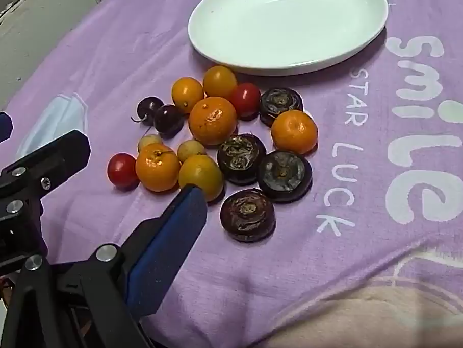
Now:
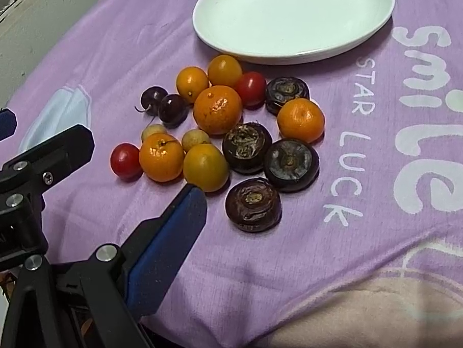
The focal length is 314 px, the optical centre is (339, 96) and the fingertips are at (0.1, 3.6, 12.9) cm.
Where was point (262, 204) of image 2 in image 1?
[256, 214]
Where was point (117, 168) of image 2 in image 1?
[113, 177]
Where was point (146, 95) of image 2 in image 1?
[142, 106]
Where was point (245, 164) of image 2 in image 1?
[239, 175]
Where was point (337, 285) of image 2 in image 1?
[329, 293]
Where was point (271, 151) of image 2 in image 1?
[265, 162]
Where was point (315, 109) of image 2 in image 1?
[308, 120]
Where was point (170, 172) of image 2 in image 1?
[165, 182]
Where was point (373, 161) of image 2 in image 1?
[365, 171]
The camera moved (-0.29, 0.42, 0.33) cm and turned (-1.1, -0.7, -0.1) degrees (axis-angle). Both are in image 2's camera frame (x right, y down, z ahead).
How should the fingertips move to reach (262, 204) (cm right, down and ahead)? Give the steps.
Match in image 1: (256, 214)
Lens distortion: too large to triangulate
Estimated depth ≈ 19.8 cm
Right of the camera ≈ -5.1 cm
Down from the camera ≈ 7.2 cm
From the fingertips = (right, down, depth) − fingertips = (-5.1, 7.2, 19.8) − (0.1, 3.6, 12.9) = (-5.2, 3.6, 6.9) cm
Between the fingers? no
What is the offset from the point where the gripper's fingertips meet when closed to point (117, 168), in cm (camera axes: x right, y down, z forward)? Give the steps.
Match in image 1: (113, 177)
Lens distortion: too large to triangulate
Estimated depth ≈ 21.2 cm
Right of the camera ≈ -18.8 cm
Down from the camera ≈ 6.2 cm
From the fingertips = (right, down, depth) − fingertips = (-18.8, 6.2, 21.2) − (0.1, 3.6, 12.9) = (-18.9, 2.6, 8.3) cm
Between the fingers? no
